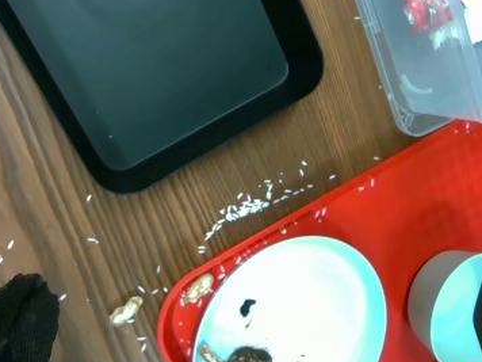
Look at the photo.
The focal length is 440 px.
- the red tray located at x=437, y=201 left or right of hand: Right.
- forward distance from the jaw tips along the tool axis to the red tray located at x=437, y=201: 307mm.
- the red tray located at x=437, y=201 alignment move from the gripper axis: Right by 177mm; down by 181mm.
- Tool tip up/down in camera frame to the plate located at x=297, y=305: Down.
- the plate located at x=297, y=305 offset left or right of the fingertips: Right by 28mm.
